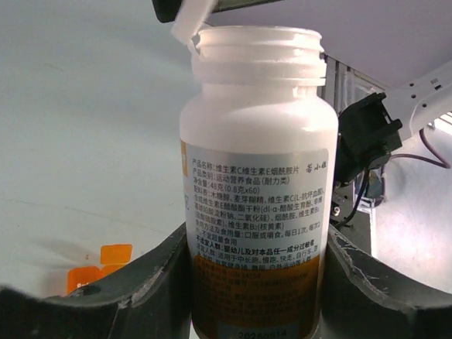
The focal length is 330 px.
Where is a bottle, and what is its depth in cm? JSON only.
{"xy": [257, 193], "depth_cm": 9.0}
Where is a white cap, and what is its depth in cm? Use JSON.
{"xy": [189, 19], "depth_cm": 16.4}
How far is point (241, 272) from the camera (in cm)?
9.7
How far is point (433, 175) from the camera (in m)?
0.686
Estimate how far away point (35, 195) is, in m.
0.367
